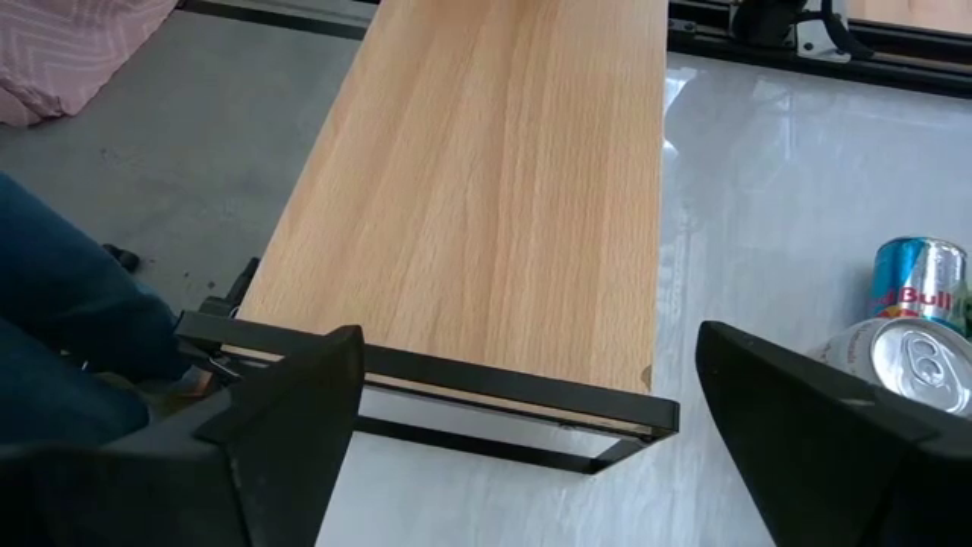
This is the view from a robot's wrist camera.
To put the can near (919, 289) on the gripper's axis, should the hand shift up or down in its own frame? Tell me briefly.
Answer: It's down.
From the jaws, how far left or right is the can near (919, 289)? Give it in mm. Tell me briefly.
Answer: 296 millimetres to the right or so.
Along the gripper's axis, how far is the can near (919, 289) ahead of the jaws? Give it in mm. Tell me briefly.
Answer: 224 millimetres more.
